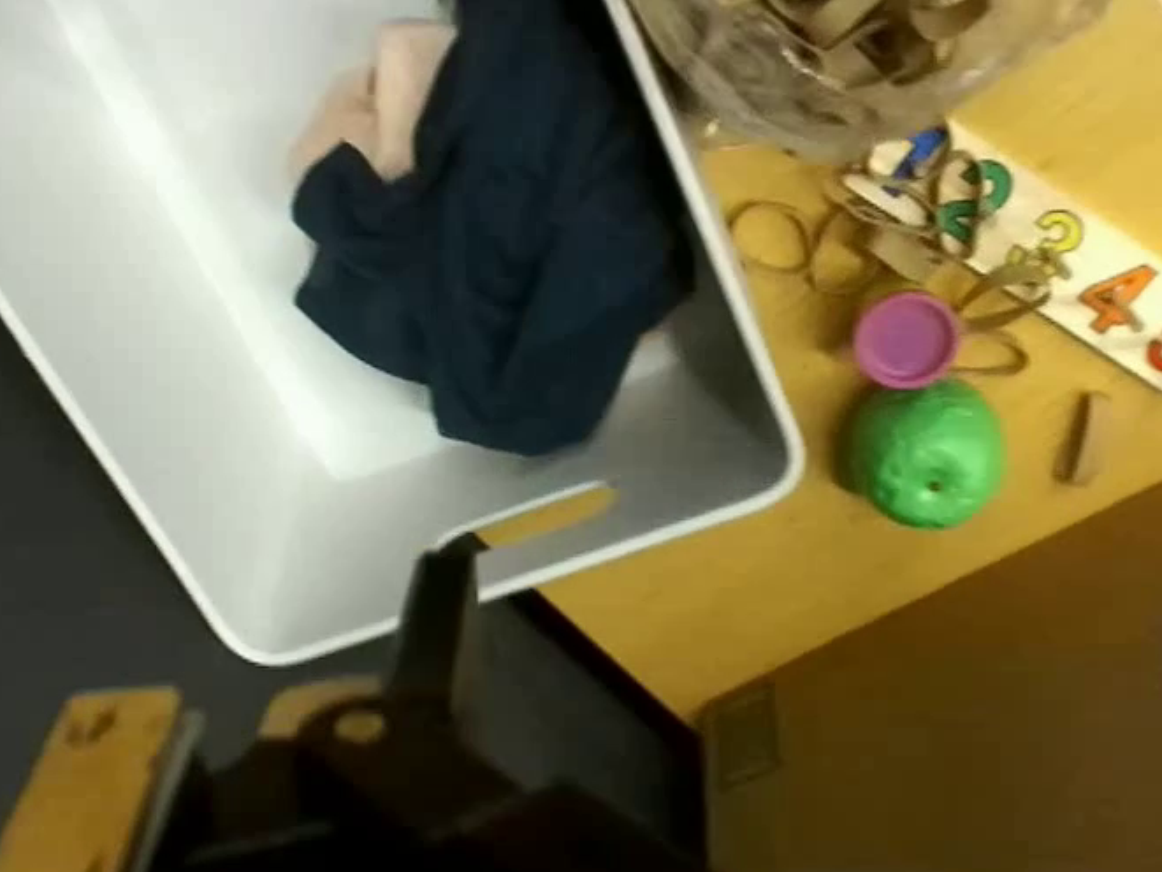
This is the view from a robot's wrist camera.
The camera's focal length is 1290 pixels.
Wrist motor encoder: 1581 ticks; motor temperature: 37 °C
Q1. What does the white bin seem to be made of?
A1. It seems to be made of smooth, hard plastic.

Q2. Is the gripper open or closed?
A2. The gripper looks open, with a gap between its two jaws.

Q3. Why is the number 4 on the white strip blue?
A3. The number 4 isn't blue; it is orange.

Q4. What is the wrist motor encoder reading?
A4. 1581 ticks

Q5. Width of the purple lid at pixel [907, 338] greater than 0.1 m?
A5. No

